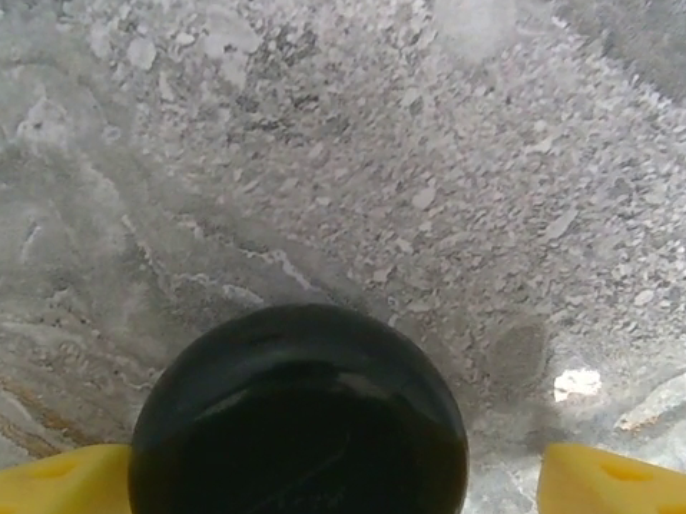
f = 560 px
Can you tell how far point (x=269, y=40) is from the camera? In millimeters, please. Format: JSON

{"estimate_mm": 79}

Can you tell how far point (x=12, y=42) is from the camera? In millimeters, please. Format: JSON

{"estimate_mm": 76}

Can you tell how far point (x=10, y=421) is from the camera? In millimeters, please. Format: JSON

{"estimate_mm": 88}

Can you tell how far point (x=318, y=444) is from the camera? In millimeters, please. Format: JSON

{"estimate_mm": 72}

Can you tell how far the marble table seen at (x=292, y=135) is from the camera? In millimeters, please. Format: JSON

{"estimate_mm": 83}

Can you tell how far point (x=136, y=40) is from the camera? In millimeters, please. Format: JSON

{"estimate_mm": 77}

